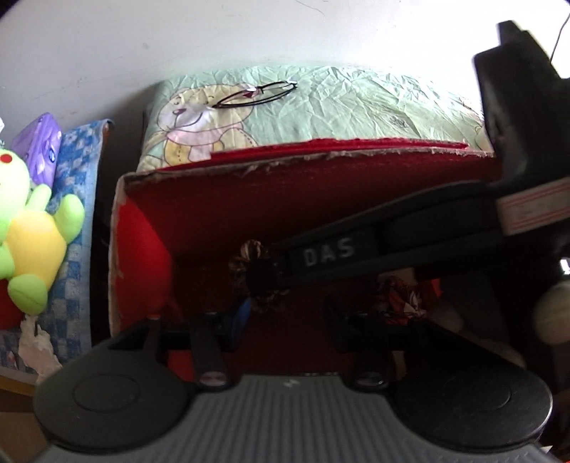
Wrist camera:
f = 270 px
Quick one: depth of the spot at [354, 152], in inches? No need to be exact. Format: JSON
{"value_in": 6}
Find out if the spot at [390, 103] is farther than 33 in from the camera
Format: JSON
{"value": false}
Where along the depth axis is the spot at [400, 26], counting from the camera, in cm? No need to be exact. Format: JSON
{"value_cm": 38}
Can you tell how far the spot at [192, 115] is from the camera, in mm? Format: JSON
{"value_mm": 329}
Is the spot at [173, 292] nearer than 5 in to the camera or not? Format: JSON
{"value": false}
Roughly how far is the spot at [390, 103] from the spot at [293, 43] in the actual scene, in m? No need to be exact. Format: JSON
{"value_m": 0.21}
